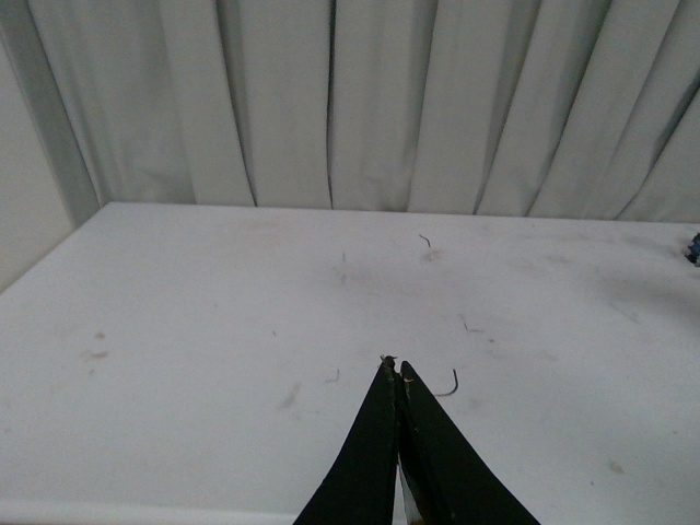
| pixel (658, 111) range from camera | 568 mm |
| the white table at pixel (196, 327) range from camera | 471 mm |
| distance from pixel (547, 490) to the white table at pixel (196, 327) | 363 mm |
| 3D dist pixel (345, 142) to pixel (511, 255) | 284 mm |
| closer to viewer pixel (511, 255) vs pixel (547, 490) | Pixel (547, 490) |
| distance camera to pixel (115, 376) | 409 mm |
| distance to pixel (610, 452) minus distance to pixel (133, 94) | -241 mm |
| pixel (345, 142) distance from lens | 626 mm |
